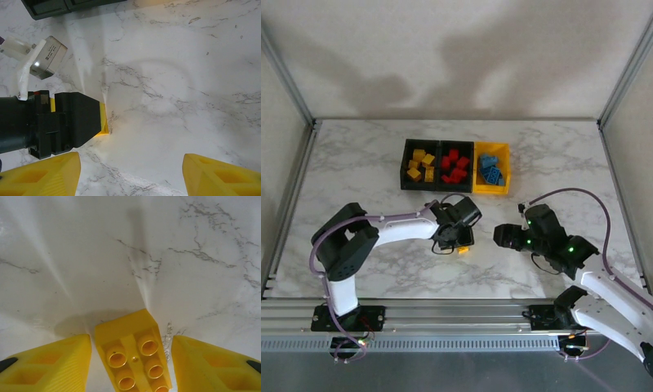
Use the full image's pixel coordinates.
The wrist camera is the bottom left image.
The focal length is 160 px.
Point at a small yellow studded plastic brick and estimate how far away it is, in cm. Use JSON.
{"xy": [126, 335], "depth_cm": 7.6}
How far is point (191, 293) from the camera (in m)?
0.099
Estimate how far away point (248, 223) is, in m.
0.091
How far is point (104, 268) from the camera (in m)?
0.082
